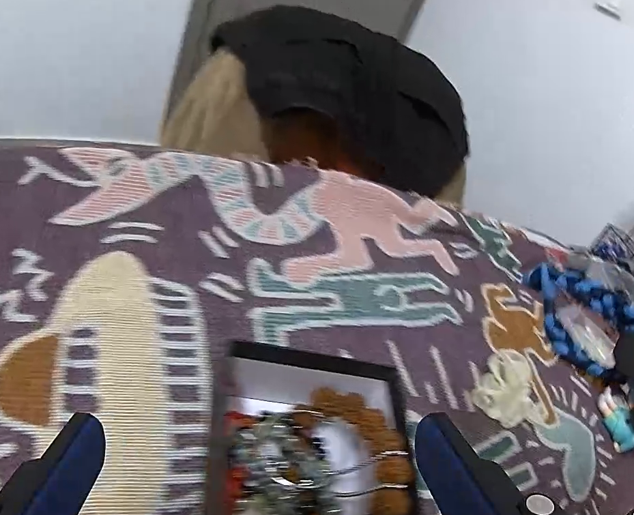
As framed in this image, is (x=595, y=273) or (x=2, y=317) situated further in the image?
(x=595, y=273)

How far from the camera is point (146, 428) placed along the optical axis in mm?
212

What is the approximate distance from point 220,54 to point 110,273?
0.46 m

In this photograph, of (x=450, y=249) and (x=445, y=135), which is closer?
(x=450, y=249)

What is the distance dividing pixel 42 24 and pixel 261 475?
1.61 m

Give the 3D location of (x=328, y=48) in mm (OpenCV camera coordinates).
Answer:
(27, -331, 606)

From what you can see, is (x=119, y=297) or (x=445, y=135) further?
(x=445, y=135)

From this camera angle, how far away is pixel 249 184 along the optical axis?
0.41 m

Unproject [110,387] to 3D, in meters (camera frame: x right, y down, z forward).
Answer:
(-0.122, 0.077, 0.220)

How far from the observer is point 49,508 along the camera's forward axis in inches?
2.58

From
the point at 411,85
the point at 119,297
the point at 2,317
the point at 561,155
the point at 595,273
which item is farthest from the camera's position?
the point at 561,155

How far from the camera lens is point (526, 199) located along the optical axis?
113.3 centimetres

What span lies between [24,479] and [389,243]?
42.6 cm

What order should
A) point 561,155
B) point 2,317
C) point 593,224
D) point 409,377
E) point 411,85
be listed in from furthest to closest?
point 561,155 → point 593,224 → point 411,85 → point 409,377 → point 2,317

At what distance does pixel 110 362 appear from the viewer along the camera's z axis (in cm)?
23.2

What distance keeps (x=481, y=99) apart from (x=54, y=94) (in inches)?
61.17

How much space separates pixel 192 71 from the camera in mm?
1465

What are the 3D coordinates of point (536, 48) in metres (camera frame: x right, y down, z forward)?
(0.697, -0.655, 1.062)

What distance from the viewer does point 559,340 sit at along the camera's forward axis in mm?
452

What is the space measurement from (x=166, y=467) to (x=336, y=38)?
2.102 ft

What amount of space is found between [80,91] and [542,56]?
1611 mm

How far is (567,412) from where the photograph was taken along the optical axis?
1.237ft

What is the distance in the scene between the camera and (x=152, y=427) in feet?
0.70
